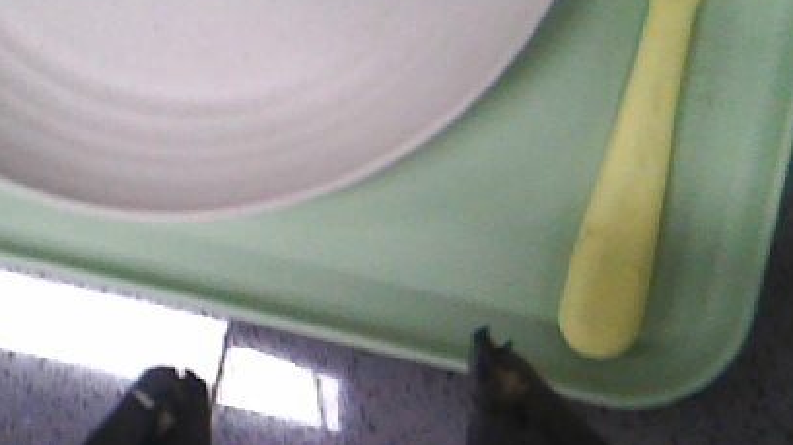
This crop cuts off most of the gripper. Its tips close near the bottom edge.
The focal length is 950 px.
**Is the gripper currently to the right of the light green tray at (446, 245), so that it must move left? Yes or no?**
No

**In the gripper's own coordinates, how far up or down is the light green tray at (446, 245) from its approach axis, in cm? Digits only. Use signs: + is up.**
-4.6

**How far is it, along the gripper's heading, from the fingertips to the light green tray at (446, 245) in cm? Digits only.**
15.3

